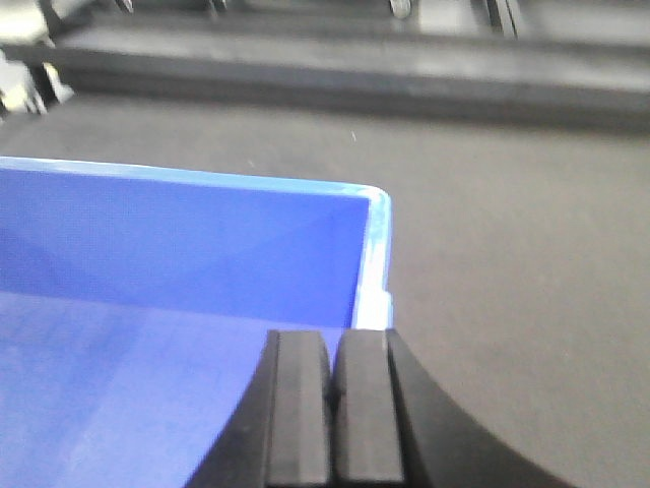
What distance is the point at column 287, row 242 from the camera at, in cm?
46.3 cm.
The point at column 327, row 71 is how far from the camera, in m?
0.898 m.
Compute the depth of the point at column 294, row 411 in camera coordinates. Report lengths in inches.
3.3 in.
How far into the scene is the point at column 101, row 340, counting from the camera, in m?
0.506 m.
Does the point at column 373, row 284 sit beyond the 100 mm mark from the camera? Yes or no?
Yes.
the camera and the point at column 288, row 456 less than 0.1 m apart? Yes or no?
Yes.
